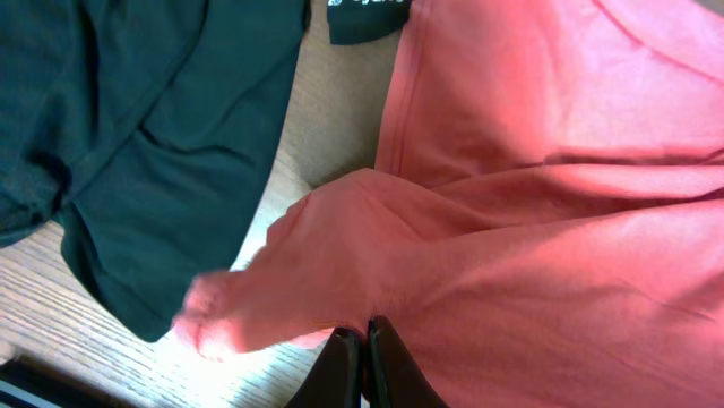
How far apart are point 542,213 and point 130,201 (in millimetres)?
297

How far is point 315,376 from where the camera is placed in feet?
0.208

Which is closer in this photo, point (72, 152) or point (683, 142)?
point (72, 152)

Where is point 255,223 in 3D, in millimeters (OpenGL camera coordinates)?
(-80, -14, -268)

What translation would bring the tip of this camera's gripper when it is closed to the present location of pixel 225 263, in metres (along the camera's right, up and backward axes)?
(-0.100, -0.009, -0.169)

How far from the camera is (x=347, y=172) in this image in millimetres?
273

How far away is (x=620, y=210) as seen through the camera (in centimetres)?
28.1

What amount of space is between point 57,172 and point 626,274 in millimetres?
412

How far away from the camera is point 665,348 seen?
0.929 ft

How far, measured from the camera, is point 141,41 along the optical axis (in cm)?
24.5

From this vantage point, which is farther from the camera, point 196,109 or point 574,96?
point 574,96

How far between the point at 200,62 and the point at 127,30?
5.0 cm

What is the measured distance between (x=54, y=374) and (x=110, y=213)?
12.2 cm

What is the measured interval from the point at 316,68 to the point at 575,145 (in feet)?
0.680

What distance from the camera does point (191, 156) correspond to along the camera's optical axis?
25.8 centimetres

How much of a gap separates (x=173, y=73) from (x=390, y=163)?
16.4 cm

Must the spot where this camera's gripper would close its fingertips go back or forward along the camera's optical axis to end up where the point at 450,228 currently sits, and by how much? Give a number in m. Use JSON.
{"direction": "forward", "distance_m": 0.158}

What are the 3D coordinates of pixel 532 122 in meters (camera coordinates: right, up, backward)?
(0.127, 0.062, -0.278)

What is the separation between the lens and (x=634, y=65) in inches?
11.35

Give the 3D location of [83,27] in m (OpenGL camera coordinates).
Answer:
(-0.186, 0.116, -0.239)

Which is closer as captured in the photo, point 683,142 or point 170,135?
point 170,135

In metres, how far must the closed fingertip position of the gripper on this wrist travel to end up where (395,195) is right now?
0.153

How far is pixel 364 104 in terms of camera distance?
27.2 cm

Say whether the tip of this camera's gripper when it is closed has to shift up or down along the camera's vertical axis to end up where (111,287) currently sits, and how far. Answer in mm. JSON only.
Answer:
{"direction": "down", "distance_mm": 24}

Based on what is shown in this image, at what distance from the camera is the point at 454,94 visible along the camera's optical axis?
0.273 metres
